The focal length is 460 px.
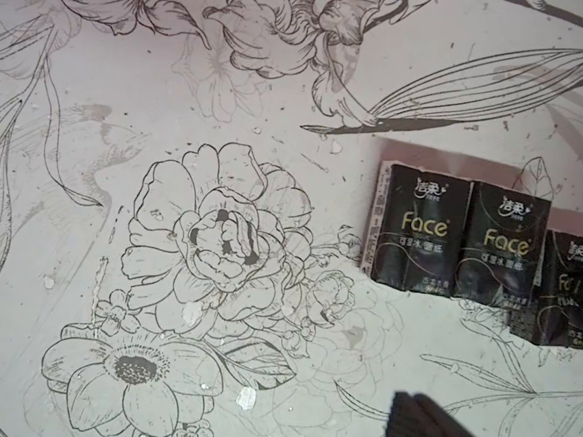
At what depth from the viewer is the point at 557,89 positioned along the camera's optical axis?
1.034ft

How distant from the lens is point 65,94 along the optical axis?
0.216 m

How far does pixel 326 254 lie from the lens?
0.280 m

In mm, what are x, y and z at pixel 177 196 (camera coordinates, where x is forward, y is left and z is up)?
(245, 62, 11)

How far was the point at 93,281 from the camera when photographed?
0.236 metres

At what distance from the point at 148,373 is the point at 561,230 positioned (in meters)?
0.263

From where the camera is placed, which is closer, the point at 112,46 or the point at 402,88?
the point at 112,46

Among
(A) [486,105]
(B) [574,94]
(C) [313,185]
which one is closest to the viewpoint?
(C) [313,185]

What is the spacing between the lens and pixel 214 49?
24.0cm

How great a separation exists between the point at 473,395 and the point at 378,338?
0.071 metres

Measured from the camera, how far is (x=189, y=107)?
240 mm

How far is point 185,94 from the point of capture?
0.238 metres

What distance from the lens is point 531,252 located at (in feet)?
0.966

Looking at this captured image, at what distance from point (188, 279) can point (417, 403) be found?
0.174 metres

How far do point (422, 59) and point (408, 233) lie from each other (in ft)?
0.314

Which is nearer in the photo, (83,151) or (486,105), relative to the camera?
(83,151)

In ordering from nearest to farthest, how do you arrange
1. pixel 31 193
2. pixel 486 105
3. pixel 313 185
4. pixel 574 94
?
1. pixel 31 193
2. pixel 313 185
3. pixel 486 105
4. pixel 574 94

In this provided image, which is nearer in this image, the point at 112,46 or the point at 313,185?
the point at 112,46

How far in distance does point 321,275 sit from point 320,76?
106 mm

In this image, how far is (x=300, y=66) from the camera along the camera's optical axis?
25.8 cm

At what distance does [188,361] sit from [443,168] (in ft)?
0.596

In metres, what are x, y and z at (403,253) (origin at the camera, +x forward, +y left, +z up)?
(0.267, -0.056, -0.016)

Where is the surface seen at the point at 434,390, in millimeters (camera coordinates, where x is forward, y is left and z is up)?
(315, -81, -93)
